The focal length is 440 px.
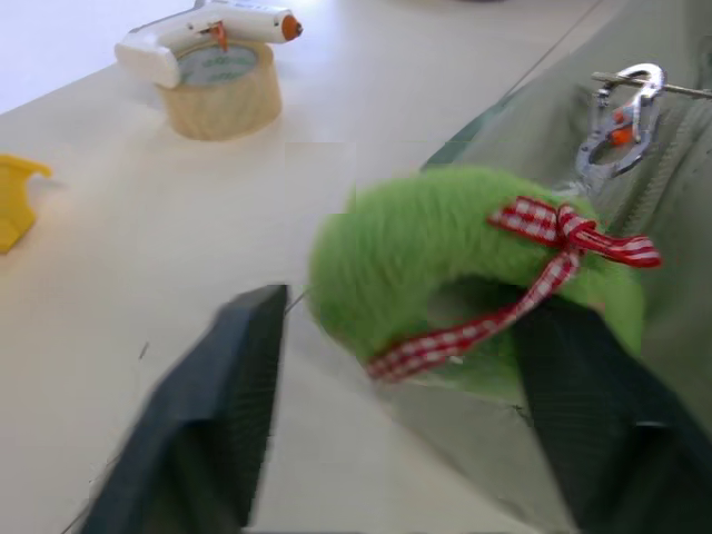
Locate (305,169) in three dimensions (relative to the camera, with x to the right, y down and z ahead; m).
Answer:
(-0.040, -0.078, 0.345)

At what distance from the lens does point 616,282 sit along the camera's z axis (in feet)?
0.279

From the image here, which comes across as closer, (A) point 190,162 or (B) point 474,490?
(B) point 474,490

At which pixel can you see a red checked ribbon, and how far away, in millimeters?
[543, 285], 83 millimeters

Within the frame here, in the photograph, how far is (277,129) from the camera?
385 mm

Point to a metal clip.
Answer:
(619,114)

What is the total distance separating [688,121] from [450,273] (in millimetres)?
69

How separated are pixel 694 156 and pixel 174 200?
316mm

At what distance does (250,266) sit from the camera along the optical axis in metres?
0.279

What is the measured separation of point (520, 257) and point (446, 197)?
0.73 inches

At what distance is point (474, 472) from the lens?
7.37 inches

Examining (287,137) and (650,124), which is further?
(287,137)

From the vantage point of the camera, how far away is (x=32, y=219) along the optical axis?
319 millimetres

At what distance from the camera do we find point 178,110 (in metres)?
0.363

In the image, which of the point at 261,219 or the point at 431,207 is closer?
the point at 431,207

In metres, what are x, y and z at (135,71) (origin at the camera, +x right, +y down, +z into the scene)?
(-0.181, -0.163, 0.356)

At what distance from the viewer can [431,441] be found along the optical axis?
0.201 m

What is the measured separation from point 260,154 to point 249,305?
0.298 m

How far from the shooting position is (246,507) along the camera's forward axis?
7.5 centimetres
